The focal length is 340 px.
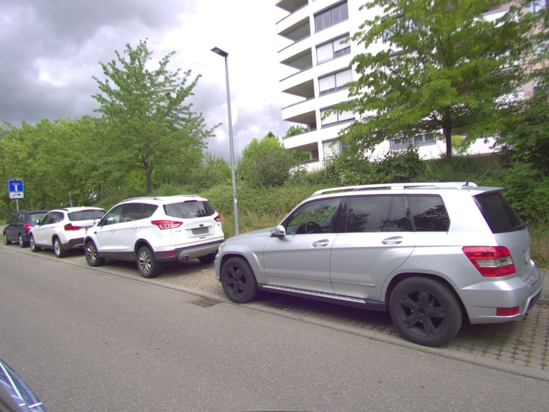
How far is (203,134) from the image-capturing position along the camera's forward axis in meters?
19.8

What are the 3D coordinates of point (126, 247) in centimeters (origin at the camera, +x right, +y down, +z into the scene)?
(-334, 90, 777)

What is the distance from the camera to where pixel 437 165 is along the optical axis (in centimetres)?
864

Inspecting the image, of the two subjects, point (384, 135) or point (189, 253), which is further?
point (384, 135)

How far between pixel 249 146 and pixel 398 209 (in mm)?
60935

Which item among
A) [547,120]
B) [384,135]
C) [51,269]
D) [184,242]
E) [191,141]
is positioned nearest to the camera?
[184,242]

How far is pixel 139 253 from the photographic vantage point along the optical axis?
7.43 m

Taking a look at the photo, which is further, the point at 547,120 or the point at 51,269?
the point at 51,269

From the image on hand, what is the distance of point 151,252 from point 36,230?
7790mm

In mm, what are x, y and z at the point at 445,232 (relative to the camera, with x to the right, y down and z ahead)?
(1701, 258, 3383)

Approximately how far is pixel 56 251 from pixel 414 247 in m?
11.2

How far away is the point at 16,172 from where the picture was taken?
1878cm

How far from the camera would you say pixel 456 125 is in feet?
33.0

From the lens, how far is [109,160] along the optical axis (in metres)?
16.4

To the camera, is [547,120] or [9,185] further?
[9,185]

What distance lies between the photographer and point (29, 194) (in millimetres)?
19490

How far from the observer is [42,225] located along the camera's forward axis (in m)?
12.2

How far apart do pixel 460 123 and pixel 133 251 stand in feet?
33.7

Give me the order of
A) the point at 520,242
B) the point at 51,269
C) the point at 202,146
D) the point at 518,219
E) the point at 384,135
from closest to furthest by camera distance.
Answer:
the point at 520,242 → the point at 518,219 → the point at 51,269 → the point at 384,135 → the point at 202,146

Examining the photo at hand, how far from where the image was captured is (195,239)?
7209mm

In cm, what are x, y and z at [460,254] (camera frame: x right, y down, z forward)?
(176, 44, 320)

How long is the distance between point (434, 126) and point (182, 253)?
356 inches

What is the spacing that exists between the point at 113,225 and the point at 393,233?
268 inches
